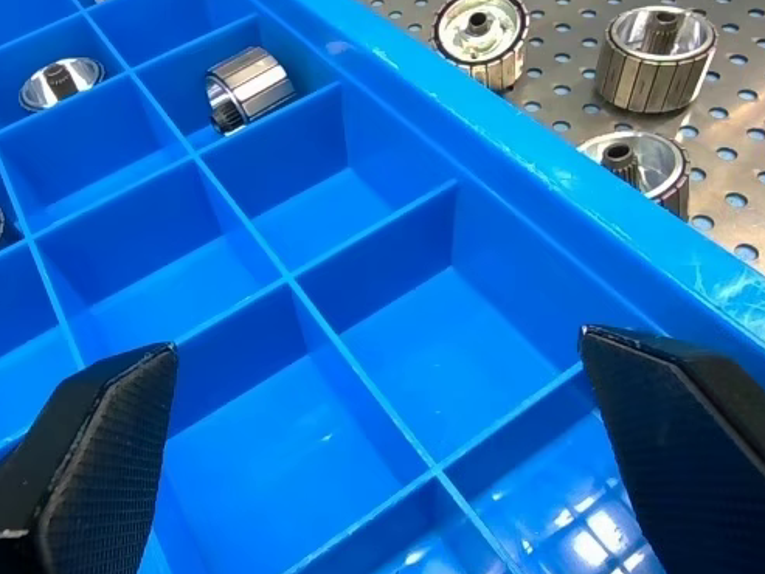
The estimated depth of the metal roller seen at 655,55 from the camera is 264 millimetres.
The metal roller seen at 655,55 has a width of 45 millimetres.
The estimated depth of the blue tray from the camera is 183 millimetres.
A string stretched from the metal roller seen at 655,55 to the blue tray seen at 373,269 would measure 181 millimetres.
